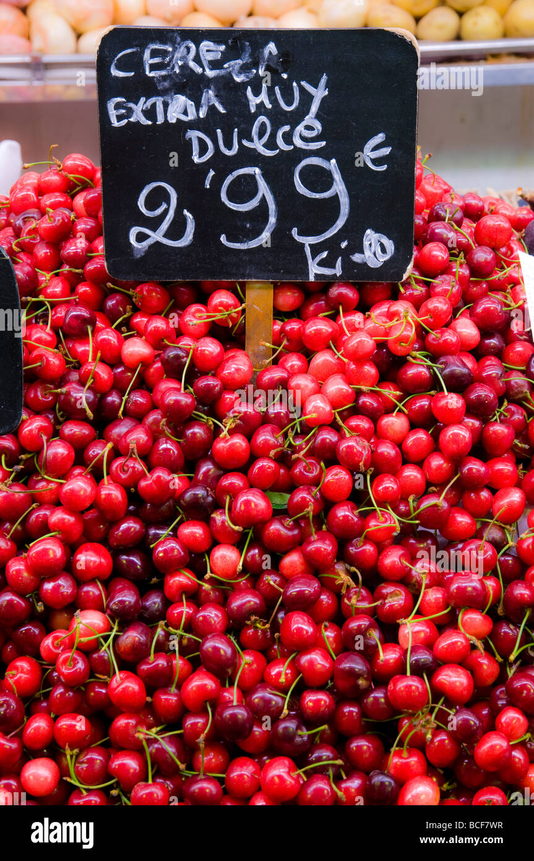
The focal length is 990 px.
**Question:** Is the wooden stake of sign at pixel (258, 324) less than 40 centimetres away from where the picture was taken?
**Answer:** no

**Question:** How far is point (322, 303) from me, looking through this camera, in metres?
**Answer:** 0.694 metres

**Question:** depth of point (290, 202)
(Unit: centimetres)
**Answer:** 67.5 centimetres

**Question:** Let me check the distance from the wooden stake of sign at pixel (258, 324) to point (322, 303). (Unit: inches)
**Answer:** 1.9 inches

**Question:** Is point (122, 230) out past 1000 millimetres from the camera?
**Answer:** no

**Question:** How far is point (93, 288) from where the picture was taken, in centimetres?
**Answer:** 70.9 centimetres

